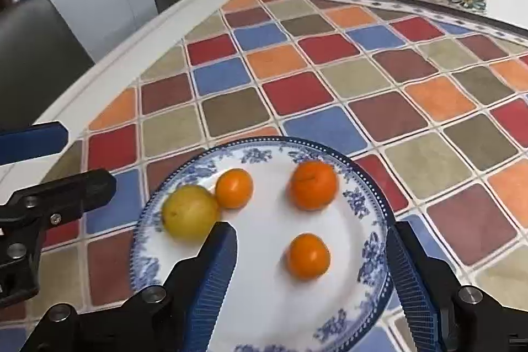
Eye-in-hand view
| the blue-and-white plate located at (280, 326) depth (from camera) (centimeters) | 22 |
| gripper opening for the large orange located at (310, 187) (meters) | 0.04 |
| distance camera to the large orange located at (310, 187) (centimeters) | 27 |
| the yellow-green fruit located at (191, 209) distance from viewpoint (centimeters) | 24 |
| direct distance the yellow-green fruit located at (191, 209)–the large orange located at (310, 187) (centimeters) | 10 |
